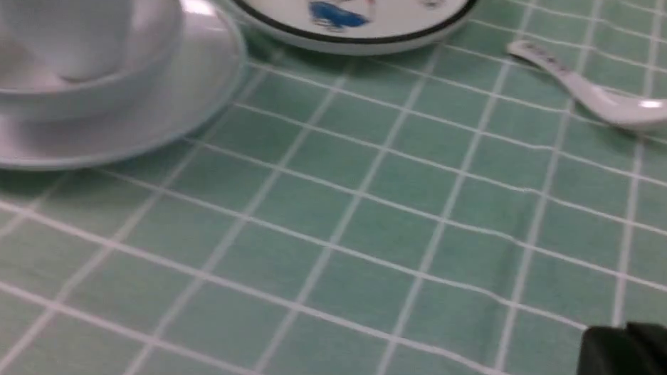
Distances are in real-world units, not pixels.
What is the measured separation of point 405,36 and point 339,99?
6.1 cm

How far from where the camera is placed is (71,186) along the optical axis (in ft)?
1.139

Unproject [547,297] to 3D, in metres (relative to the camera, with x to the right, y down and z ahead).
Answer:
(0.106, 0.055, 0.312)

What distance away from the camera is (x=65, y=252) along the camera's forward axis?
0.317 m

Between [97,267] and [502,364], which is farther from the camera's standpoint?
[97,267]

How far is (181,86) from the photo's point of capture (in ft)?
1.271

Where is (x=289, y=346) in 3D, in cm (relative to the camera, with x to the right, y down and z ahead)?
(-1.9, 7.0, 28.6)

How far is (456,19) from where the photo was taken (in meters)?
0.435

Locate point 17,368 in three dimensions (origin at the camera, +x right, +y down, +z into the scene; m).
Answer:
(-0.128, 0.074, 0.274)

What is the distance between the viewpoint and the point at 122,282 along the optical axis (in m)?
0.307

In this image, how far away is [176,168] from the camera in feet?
1.183

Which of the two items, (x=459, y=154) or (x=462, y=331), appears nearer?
(x=462, y=331)

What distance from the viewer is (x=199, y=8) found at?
0.433 m

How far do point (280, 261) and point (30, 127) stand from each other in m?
0.155

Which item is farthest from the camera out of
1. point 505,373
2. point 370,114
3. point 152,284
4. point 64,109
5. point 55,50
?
point 370,114

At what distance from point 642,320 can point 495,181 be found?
109mm

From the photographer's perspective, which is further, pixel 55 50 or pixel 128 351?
pixel 55 50

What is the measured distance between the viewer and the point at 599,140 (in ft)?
1.295

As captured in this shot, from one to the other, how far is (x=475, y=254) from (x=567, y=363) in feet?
0.231

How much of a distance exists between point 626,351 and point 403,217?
0.832 feet

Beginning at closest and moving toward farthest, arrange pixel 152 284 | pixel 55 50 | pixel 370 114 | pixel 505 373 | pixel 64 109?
pixel 505 373 → pixel 152 284 → pixel 64 109 → pixel 55 50 → pixel 370 114

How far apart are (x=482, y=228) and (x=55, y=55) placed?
0.801 ft

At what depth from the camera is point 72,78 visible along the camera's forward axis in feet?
1.258
